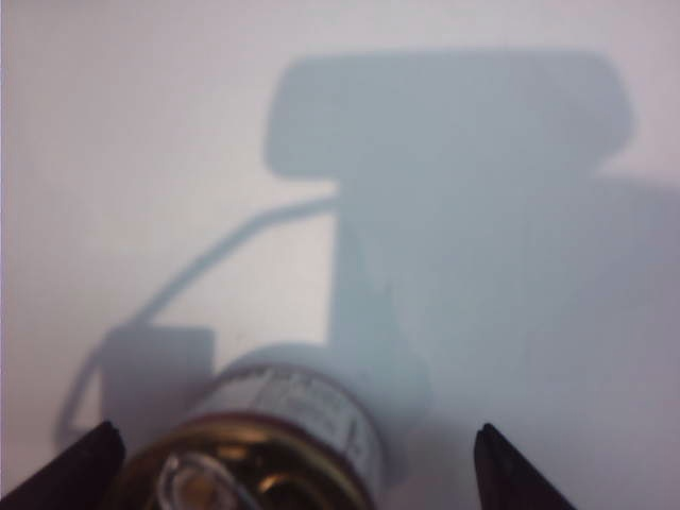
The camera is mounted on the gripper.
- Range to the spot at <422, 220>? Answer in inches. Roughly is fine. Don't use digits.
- four inches
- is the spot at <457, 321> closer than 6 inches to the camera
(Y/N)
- Y
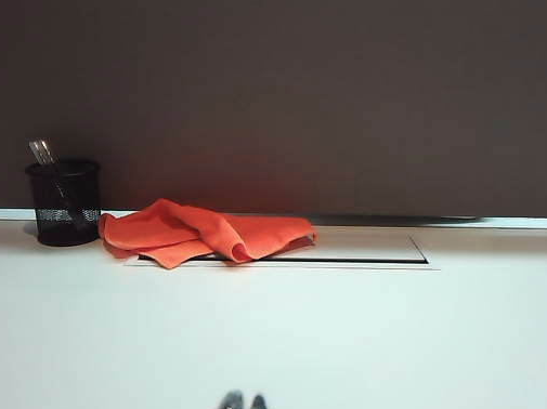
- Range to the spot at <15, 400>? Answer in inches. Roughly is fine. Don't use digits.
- fifteen inches
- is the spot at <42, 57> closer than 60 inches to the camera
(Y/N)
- Y
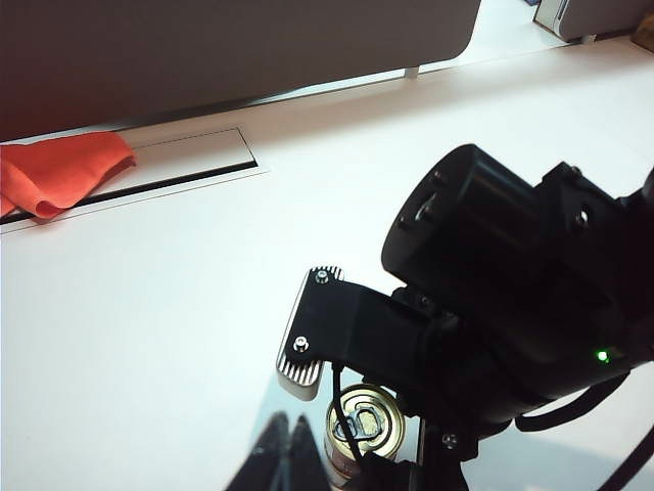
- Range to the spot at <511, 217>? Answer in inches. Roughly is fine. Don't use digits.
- seven inches
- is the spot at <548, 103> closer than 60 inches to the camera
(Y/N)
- Y
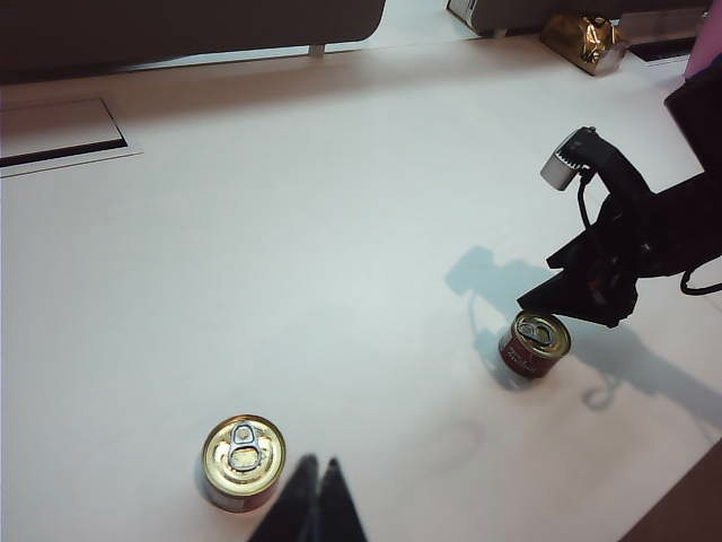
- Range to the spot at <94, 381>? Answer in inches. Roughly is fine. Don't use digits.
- fifteen inches
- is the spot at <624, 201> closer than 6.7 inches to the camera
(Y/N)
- N
